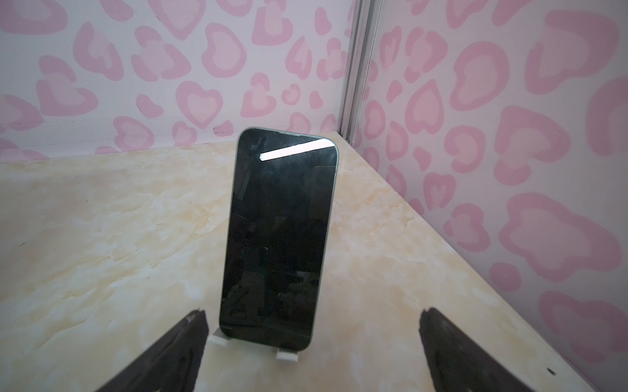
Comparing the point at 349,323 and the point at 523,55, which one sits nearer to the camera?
the point at 349,323

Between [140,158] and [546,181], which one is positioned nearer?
[546,181]

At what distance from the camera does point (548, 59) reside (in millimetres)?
211

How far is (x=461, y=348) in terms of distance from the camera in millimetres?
71

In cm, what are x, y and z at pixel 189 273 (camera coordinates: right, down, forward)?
(-11.9, 7.0, 21.2)

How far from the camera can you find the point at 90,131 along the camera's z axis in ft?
1.164

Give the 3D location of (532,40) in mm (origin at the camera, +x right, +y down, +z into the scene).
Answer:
(220, -146, 219)

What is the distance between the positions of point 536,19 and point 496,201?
17.7 cm

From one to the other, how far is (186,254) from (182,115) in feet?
0.888

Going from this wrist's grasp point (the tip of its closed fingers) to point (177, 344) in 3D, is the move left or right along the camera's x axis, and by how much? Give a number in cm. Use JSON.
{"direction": "left", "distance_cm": 4.6}

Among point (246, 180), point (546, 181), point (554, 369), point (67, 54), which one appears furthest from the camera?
point (67, 54)

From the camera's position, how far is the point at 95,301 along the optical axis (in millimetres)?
187

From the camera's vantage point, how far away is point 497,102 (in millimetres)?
253

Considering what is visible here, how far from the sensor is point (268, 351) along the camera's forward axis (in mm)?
171

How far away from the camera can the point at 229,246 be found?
0.157 metres

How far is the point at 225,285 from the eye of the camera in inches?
6.30

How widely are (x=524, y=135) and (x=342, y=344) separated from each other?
275mm

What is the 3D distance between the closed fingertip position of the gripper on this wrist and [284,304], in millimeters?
70

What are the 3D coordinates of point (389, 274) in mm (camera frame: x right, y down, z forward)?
(81, 77, 231)

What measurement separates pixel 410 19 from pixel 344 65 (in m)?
0.139

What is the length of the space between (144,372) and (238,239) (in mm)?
95

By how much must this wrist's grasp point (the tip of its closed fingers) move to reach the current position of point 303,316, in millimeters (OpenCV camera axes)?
(-5, 31, 64)

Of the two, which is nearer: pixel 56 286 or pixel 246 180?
pixel 246 180

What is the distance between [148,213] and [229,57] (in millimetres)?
265

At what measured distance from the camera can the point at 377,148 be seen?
0.454 m

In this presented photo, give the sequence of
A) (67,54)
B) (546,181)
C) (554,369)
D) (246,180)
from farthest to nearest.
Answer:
(67,54), (546,181), (554,369), (246,180)

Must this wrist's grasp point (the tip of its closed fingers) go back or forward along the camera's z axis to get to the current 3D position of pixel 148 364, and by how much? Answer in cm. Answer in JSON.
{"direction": "back", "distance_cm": 2.9}
